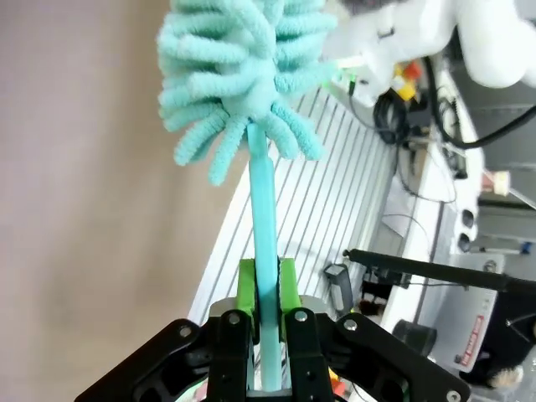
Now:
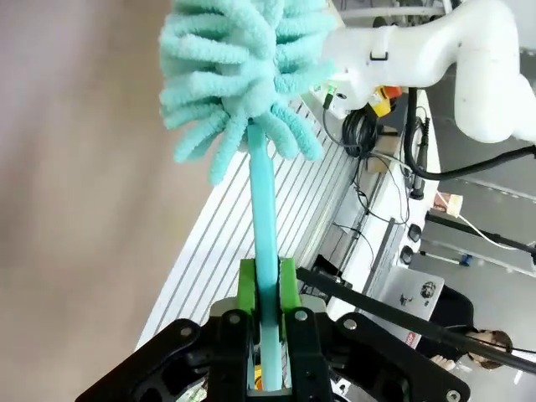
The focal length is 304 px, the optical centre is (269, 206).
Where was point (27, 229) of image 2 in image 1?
[74, 188]
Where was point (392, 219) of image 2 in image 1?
[441, 202]
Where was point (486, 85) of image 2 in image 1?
[486, 29]
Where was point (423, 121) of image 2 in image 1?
[450, 101]
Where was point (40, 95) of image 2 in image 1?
[85, 75]
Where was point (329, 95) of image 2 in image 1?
[352, 83]
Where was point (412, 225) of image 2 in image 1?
[464, 211]
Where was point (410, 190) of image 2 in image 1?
[454, 172]
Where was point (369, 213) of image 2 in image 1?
[417, 196]
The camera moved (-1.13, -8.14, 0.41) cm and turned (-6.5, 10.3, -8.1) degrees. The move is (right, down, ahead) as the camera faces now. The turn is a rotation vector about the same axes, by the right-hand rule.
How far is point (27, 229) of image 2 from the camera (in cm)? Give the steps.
In image 1: (74, 188)
Lens distortion: too large to triangulate
Depth by eye: about 18.0 cm
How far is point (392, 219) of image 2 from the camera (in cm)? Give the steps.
In image 1: (441, 202)
Lens distortion: too large to triangulate
Depth by eye: about 82.8 cm
